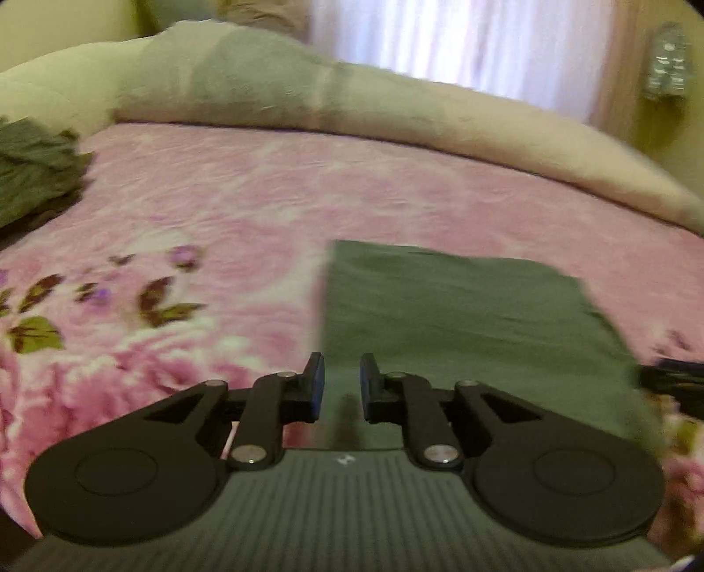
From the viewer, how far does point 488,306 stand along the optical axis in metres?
0.281

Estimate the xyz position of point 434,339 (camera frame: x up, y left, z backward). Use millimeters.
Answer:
(-39, -67, -243)

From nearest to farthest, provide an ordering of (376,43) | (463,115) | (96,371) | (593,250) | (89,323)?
(96,371) → (89,323) → (593,250) → (463,115) → (376,43)

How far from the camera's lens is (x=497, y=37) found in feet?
3.800

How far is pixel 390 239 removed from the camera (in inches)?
13.82

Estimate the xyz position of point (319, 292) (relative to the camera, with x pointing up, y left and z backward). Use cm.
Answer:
(-0.3, 2.3, -27.8)

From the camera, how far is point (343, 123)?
1.961 ft

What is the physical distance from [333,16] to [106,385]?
5.577 feet

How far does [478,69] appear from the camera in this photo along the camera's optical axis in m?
1.295

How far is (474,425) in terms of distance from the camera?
74 millimetres

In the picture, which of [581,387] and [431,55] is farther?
[431,55]

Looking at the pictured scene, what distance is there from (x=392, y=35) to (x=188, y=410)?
68.38 inches

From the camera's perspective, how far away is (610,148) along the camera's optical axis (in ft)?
2.316

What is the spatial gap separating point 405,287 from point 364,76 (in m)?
0.633

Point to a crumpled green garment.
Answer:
[34, 167]

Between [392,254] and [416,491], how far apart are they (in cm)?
27.2

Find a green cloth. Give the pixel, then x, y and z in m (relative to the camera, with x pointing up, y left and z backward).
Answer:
(466,326), at (-0.031, -0.099, -0.258)

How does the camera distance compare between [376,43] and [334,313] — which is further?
[376,43]

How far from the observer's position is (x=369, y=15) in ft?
3.840
